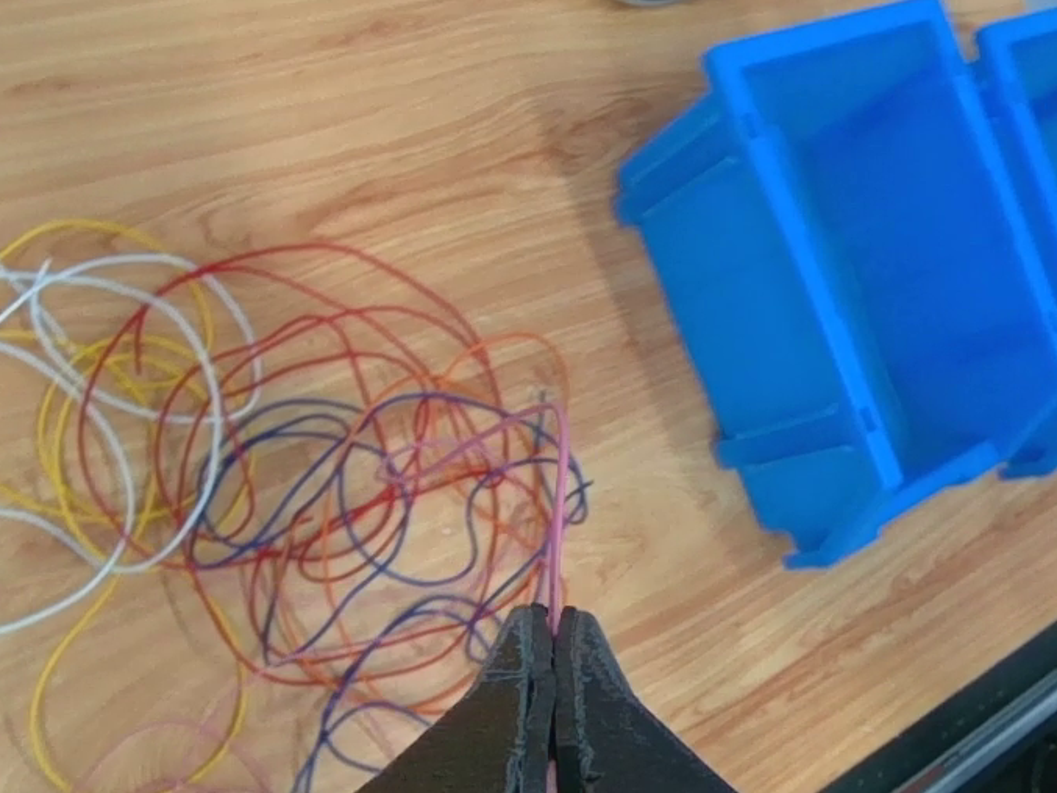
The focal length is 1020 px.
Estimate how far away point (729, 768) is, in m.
0.52
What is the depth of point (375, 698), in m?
0.44
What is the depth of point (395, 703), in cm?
44.8
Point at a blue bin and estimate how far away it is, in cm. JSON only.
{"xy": [853, 147], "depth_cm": 56.6}
